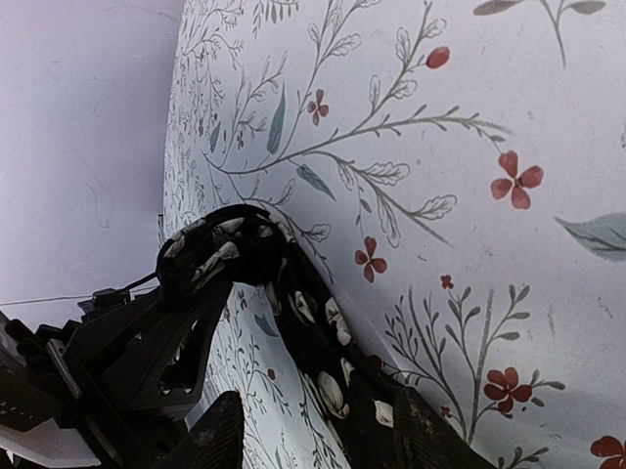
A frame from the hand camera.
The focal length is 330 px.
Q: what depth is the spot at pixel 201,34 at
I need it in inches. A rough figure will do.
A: Around 11 in.
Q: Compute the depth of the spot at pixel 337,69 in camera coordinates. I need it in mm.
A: Around 112 mm.
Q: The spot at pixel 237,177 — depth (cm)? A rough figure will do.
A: About 21 cm.
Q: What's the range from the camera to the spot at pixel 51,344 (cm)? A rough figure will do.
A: Approximately 13 cm.
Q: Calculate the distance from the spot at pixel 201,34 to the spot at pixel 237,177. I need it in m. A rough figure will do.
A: Straight line: 0.19 m.
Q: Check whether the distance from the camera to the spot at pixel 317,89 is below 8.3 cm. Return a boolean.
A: False
